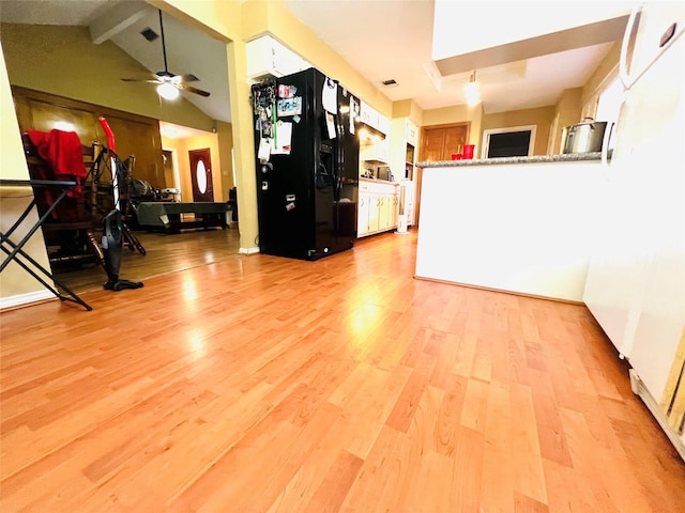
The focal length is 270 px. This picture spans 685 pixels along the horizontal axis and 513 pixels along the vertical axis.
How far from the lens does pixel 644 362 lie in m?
0.89

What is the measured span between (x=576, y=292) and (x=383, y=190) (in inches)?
129

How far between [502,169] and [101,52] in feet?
23.4

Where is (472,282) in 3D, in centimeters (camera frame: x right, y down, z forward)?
(100, 20, 206)

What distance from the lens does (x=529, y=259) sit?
1835 millimetres

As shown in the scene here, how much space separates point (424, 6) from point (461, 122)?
10.6 feet

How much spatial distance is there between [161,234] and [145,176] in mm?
1961

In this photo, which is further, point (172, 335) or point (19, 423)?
point (172, 335)

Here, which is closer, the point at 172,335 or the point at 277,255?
the point at 172,335

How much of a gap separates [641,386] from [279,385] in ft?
4.13

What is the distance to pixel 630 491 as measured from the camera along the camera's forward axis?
2.05ft

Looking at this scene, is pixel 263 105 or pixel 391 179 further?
pixel 391 179

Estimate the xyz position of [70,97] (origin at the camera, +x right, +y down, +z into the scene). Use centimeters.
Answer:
(-470, -274, 462)

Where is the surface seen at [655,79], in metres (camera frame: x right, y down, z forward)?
(1.17, -0.66, 1.00)

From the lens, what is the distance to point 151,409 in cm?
85

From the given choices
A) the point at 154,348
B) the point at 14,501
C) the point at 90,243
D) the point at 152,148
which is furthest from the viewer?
the point at 152,148

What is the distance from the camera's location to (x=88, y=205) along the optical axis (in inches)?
94.0

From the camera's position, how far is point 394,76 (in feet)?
13.9

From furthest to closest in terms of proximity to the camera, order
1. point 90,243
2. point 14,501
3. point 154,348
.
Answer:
point 90,243
point 154,348
point 14,501

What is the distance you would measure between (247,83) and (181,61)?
385 cm

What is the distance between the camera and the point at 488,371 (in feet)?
3.51

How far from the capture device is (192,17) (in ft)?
7.61

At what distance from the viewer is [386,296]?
1.87 meters
